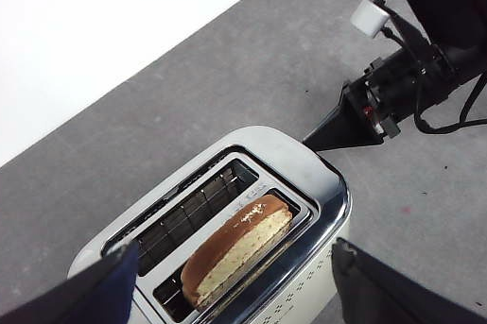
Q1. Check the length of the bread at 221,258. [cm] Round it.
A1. 11 cm

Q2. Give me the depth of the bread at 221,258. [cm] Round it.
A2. 32 cm

